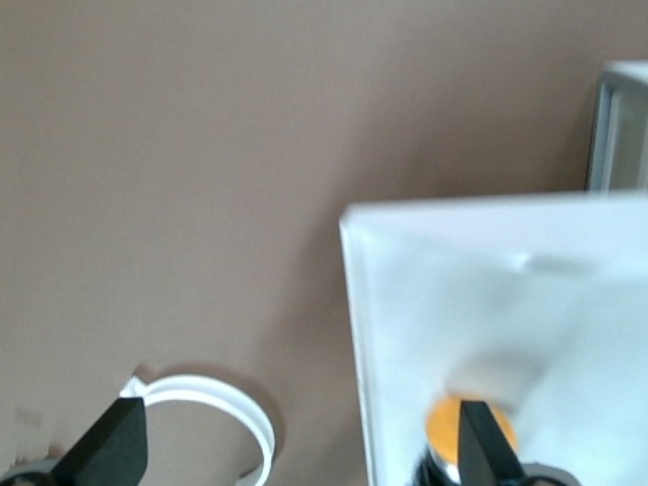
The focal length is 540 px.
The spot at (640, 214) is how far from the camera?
The spot at (640, 214) sits about 219mm away.
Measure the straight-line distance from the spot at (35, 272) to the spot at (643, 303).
About 507mm, straight-line.
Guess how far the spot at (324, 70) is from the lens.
About 399mm from the camera.
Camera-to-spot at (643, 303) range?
About 203mm from the camera.
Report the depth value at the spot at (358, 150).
Approximately 424mm.
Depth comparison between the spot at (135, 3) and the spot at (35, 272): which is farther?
The spot at (35, 272) is further.
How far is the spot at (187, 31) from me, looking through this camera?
Around 400mm.
